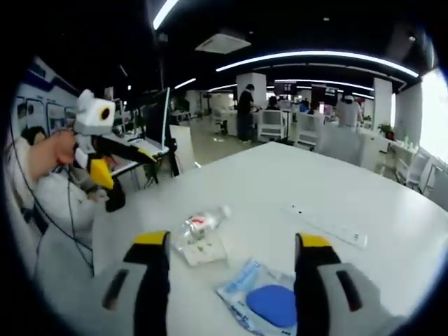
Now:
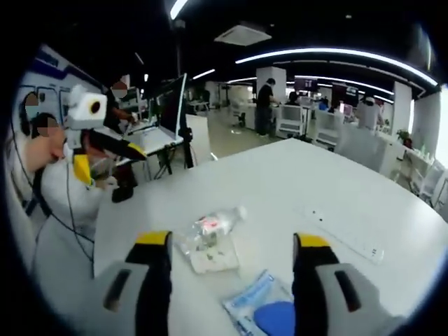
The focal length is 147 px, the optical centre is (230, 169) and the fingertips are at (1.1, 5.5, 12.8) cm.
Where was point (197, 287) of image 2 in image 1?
[192, 278]
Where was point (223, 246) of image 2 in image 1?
[211, 239]
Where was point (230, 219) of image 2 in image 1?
[216, 217]
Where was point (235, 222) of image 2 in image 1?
[221, 220]
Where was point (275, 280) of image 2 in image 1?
[261, 266]
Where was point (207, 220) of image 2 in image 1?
[195, 218]
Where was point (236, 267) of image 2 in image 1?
[225, 256]
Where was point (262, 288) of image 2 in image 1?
[249, 274]
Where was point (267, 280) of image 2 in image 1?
[254, 266]
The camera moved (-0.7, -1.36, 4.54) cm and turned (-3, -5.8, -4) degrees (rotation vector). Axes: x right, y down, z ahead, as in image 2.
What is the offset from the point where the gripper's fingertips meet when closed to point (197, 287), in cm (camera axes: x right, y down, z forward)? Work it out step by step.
Match in image 1: (192, 278)
Lens distortion: too large to triangulate
Depth ≈ 20.5 cm
Right of the camera ≈ -6.2 cm
Down from the camera ≈ 22.1 cm
From the fingertips = (right, down, depth) - fingertips = (-6.2, 22.1, 20.5) - (1.1, 5.5, 12.8) = (-7.3, 16.6, 7.7) cm
If I closed now, would that point be between the fingertips? no
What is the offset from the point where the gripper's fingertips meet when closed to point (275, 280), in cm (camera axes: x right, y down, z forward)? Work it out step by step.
Match in image 1: (261, 266)
Lens distortion: too large to triangulate
Depth ≈ 19.9 cm
Right of the camera ≈ 8.1 cm
Down from the camera ≈ 19.9 cm
From the fingertips = (right, down, depth) - fingertips = (8.1, 19.9, 19.9) - (1.1, 5.5, 12.8) = (7.0, 14.4, 7.1) cm
If I closed now, would that point be between the fingertips? no
